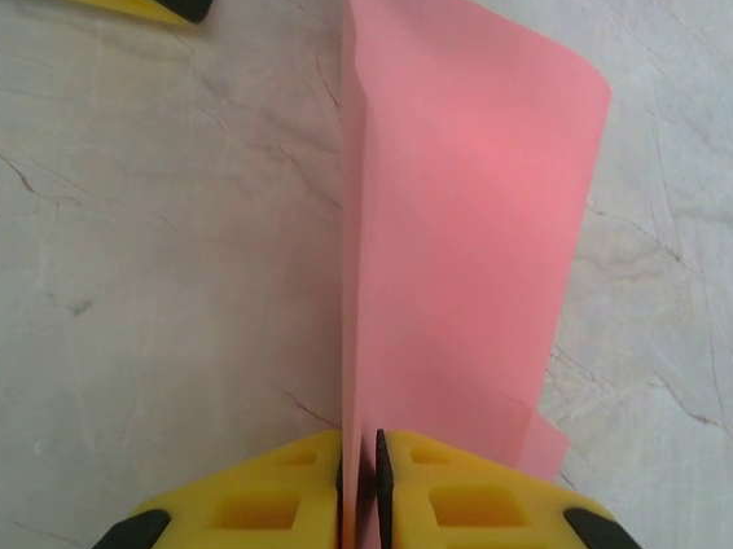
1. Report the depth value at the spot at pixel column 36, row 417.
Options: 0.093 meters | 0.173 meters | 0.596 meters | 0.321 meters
0.093 meters
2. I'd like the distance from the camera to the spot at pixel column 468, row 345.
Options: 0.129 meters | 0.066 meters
0.129 meters
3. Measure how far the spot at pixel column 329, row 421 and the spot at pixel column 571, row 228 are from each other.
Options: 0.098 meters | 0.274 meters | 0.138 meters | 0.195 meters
0.098 meters
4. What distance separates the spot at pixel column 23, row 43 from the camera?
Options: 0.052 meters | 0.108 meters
0.108 meters
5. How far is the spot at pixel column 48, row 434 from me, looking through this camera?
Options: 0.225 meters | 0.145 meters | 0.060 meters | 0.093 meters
0.093 meters
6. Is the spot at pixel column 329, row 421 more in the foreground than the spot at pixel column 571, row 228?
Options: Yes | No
Yes
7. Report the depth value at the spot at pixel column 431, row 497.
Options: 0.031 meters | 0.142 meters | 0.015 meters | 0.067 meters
0.067 meters
